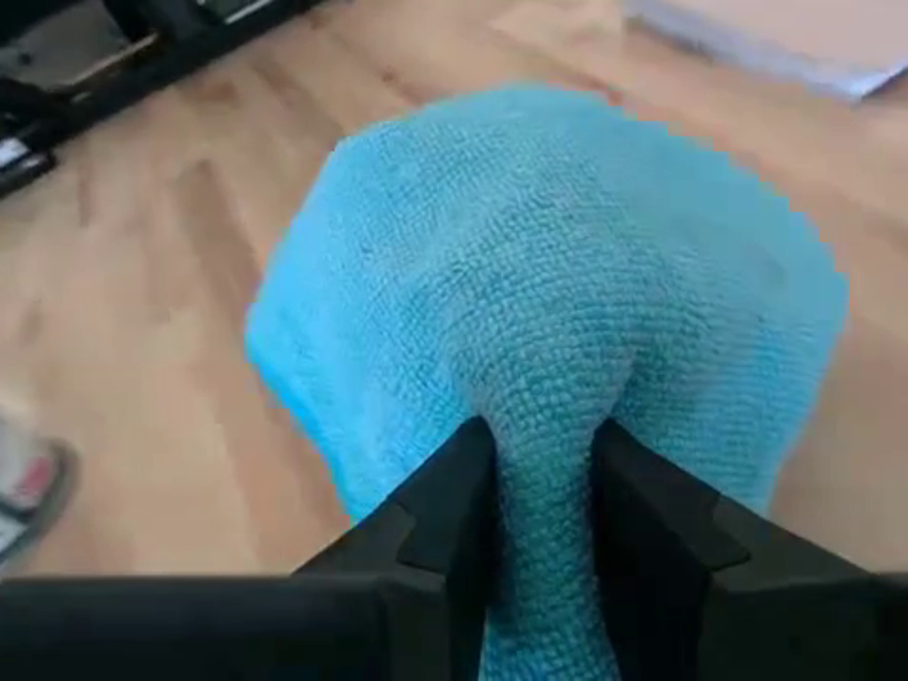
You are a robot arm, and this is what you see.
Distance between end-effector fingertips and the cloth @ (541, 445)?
1.5 centimetres

